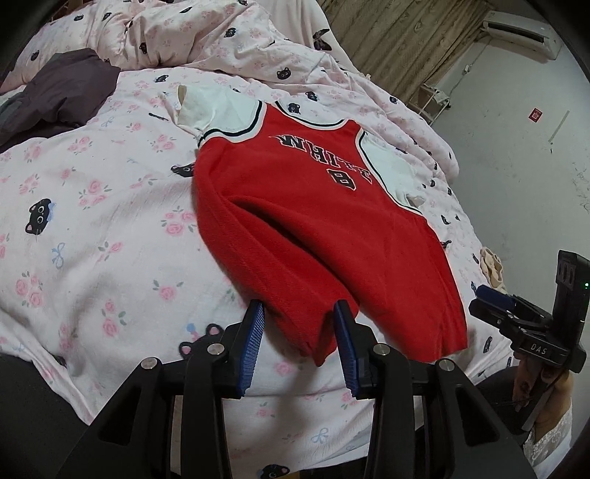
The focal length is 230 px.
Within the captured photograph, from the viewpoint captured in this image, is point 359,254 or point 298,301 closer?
point 298,301

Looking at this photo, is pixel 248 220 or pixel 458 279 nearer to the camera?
pixel 248 220

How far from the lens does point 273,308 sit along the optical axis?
11.7 cm

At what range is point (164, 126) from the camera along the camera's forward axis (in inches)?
7.51

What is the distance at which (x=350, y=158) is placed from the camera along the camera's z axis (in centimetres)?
34.1

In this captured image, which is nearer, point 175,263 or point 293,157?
point 175,263

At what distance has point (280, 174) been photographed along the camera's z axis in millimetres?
198

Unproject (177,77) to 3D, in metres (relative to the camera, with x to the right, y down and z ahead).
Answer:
(-0.233, -0.339, 0.304)

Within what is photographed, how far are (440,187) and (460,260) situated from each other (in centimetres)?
34.4

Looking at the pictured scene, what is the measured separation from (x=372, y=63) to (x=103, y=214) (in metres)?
2.240

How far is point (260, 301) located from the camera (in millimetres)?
117

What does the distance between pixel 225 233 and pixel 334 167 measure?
20.9 cm

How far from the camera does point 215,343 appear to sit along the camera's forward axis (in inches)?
3.06

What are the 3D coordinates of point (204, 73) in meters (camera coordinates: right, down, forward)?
(-0.185, -0.352, 0.326)

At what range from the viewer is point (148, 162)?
0.154m

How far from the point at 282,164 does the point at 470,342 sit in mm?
349

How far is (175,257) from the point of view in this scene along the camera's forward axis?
121mm

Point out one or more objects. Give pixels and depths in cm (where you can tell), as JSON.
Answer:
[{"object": "red jersey", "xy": [314, 229], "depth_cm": 15.3}, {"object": "pink cat-print bedsheet", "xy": [92, 229]}, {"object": "dark grey garment", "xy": [54, 95]}]
